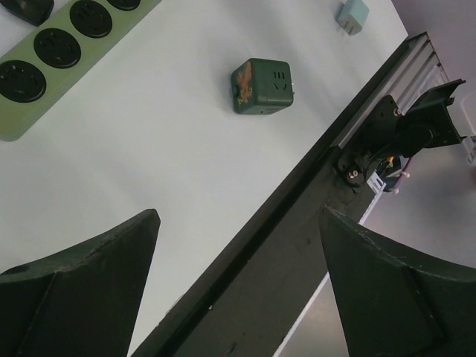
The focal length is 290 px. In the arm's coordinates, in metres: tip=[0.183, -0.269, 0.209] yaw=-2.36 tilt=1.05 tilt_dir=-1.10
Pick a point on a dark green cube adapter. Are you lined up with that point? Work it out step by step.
Dark green cube adapter: pixel (262, 85)
Spot straight below the gripper: (153, 211)
Gap right in the picture ≈ 0.110 m
Gap up in the picture ≈ 0.146 m
Picture right, in the arm's axes = (cos(yaw), sin(yaw)) = (cos(-2.36), sin(-2.36)) = (-0.710, -0.704)
Picture up, in the arm's axes = (-sin(yaw), cos(yaw)) = (0.704, -0.710)
Move = gap right × picture right + gap up × picture up = 0.110 × (-0.710, -0.704) + 0.146 × (0.704, -0.710) = (0.025, -0.181) m
Target = tip + move = (0.183, -0.269) + (0.025, -0.181) = (0.208, -0.450) m
Distance to move = √(0.025² + (-0.181)²) = 0.183 m
Lined up (within 0.02 m)? 0.183 ≥ 0.02, so no
